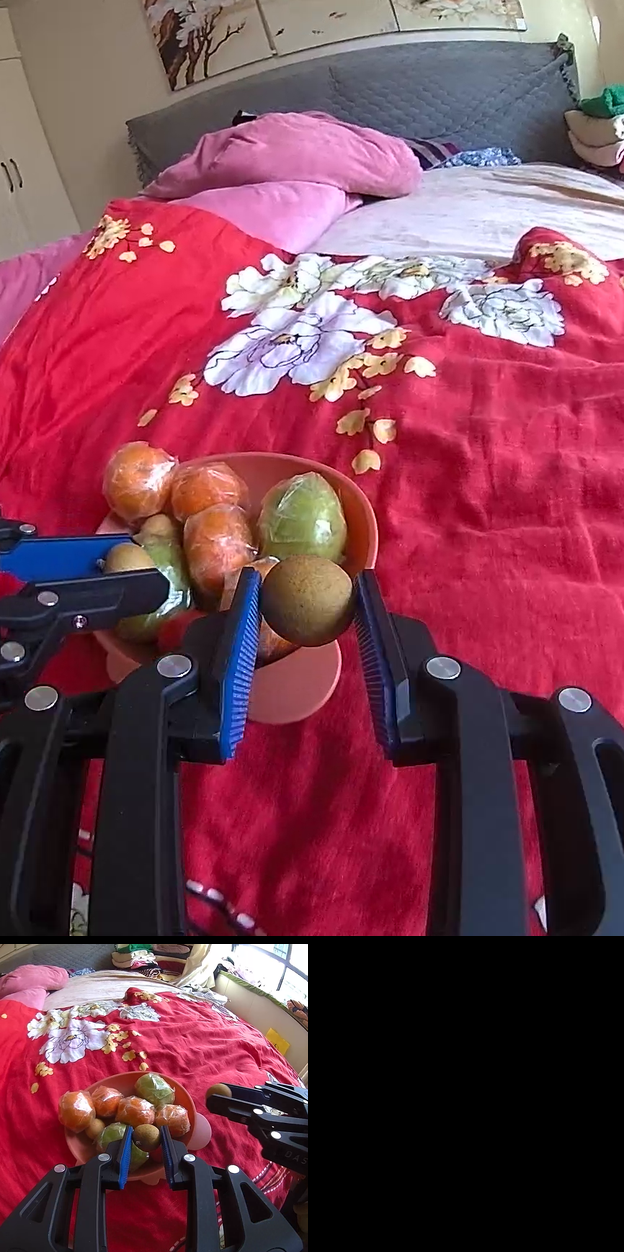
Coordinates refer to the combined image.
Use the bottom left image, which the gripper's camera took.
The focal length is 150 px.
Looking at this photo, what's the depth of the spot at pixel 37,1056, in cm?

It's about 20.3 centimetres away.

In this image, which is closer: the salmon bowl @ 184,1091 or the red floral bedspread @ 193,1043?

the salmon bowl

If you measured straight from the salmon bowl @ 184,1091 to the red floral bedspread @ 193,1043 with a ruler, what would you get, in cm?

They're about 14.1 centimetres apart.

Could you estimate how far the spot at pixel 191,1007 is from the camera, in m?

The spot at pixel 191,1007 sits about 0.434 metres away.

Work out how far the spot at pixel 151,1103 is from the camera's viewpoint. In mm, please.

The spot at pixel 151,1103 sits about 167 millimetres away.

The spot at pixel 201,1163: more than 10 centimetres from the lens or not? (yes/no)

no

